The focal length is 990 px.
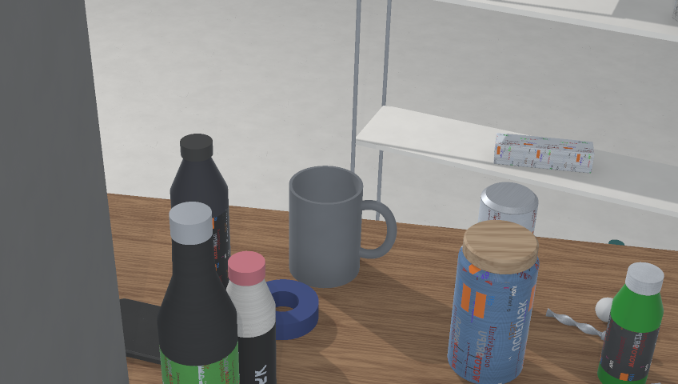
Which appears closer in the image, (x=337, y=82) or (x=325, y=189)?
(x=325, y=189)

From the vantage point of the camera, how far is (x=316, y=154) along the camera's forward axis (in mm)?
2484

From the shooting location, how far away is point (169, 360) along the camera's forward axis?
73.9 centimetres

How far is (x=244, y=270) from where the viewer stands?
781 mm

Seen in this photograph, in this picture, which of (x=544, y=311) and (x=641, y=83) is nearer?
(x=544, y=311)

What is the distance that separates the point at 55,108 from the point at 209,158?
29.1 centimetres

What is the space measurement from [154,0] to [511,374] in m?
2.709

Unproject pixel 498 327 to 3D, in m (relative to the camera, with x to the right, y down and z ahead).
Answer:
(0.137, 0.116, 0.846)

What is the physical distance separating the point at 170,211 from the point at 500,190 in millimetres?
349

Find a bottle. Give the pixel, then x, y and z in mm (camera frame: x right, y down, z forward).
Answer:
(253, 318), at (-69, 101, 796)

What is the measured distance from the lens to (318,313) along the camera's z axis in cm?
96.0

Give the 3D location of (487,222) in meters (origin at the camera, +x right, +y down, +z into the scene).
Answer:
(0.129, 0.027, 0.861)

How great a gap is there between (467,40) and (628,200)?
58.54 inches

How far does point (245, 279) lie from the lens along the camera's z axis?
2.567ft

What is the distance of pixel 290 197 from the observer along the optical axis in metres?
0.977

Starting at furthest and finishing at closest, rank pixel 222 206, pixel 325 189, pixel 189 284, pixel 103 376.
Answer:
1. pixel 325 189
2. pixel 222 206
3. pixel 103 376
4. pixel 189 284

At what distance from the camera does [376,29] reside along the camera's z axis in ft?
10.436

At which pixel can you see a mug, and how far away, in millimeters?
(330, 226), 966 millimeters

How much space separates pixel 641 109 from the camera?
2.742 metres
